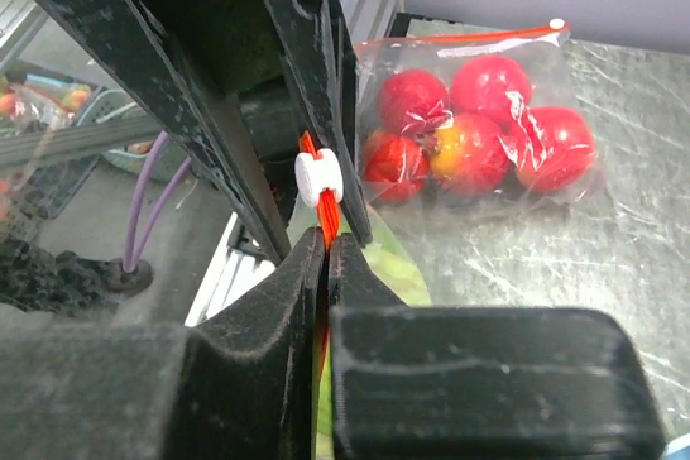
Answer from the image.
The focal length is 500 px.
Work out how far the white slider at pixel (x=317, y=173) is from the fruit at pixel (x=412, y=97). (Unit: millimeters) roughly 340 mm
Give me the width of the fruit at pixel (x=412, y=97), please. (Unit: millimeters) roughly 68 mm
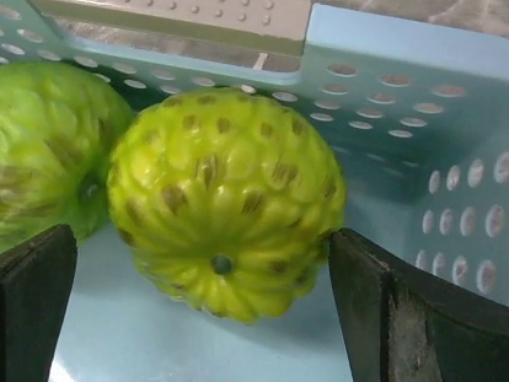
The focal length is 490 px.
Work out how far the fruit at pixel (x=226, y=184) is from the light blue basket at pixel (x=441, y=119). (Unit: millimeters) roughly 72 mm
